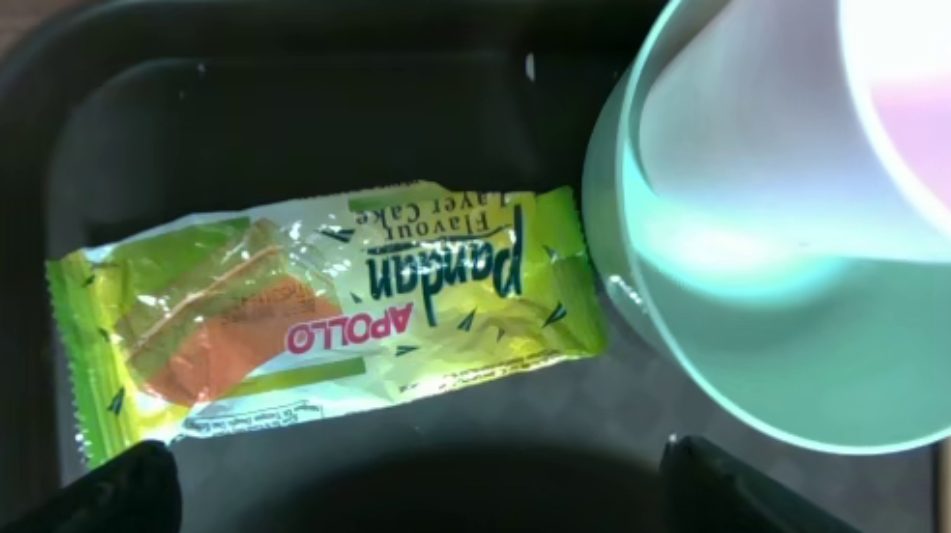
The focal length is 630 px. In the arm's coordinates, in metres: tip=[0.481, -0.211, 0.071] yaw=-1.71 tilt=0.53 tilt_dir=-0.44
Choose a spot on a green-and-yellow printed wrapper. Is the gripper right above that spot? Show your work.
Green-and-yellow printed wrapper: pixel (288, 313)
Where the gripper would land: (371, 401)
Offset right in the image ≈ -0.020 m
Offset up in the image ≈ 0.021 m
Image right, in the arm's axes = (cos(yaw), sin(yaw)) = (cos(-1.71), sin(-1.71)) = (-0.139, -0.990)
Image up, in the arm's axes = (-sin(yaw), cos(yaw)) = (0.990, -0.139)
Move = offset right × image right + offset up × image up = -0.020 × (-0.139, -0.990) + 0.021 × (0.990, -0.139) = (0.024, 0.017) m
Target = tip + move = (0.481, -0.211) + (0.024, 0.017) = (0.505, -0.194) m
Distance to move = √(0.024² + 0.017²) = 0.029 m
Lined up (within 0.02 m)? 0.029 ≥ 0.02, so no
